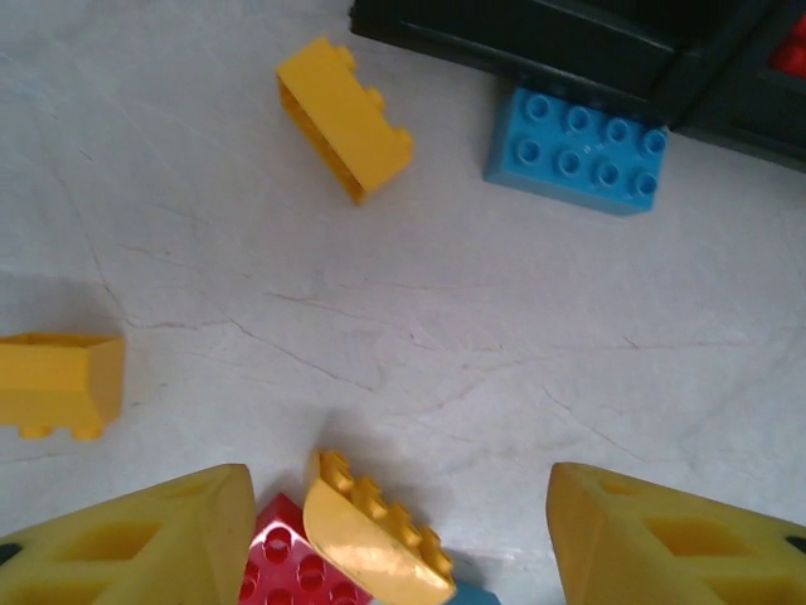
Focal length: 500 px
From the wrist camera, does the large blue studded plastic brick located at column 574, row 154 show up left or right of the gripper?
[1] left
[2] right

2

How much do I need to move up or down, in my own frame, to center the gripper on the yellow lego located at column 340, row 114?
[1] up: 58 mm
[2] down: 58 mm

1

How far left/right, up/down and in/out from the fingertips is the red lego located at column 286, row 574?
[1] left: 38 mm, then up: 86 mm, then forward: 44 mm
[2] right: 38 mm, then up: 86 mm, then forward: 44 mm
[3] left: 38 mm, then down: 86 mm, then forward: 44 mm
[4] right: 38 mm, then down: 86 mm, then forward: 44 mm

3

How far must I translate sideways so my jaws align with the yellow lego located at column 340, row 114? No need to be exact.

left: 18 mm

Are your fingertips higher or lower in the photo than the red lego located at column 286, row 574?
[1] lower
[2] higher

2

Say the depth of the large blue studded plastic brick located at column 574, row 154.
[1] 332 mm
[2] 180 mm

2

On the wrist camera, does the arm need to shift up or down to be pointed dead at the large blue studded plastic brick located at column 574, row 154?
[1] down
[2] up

2

